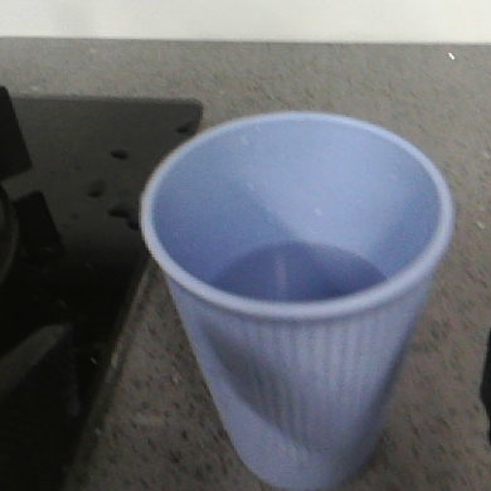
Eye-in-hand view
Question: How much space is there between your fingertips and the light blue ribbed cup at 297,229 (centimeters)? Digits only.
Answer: 10.5

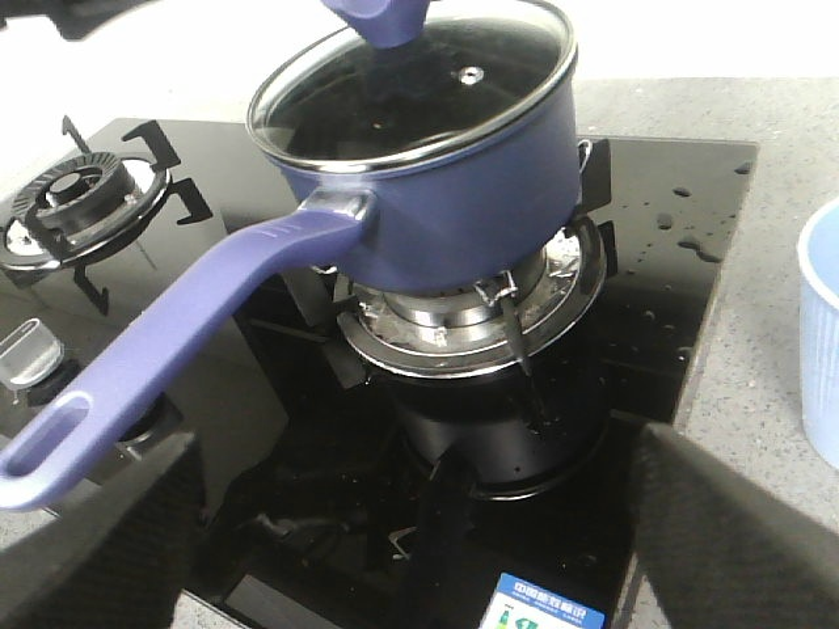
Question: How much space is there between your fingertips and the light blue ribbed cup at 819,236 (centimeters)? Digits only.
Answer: 20.9

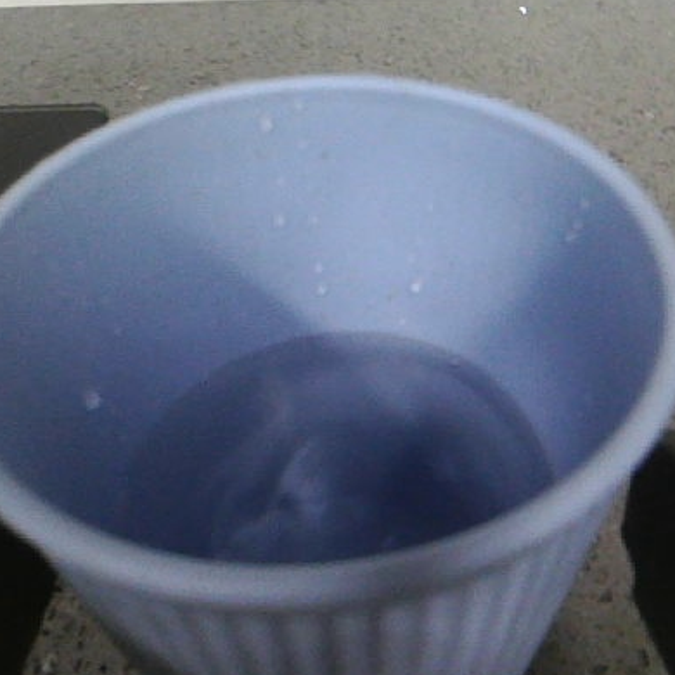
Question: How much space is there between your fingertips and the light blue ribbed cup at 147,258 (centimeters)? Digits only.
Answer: 4.8

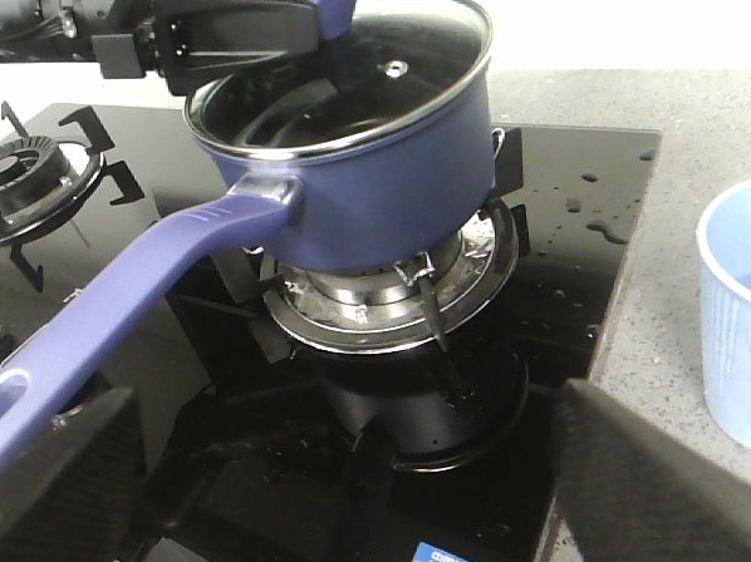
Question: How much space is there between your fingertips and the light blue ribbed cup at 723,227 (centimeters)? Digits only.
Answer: 21.3

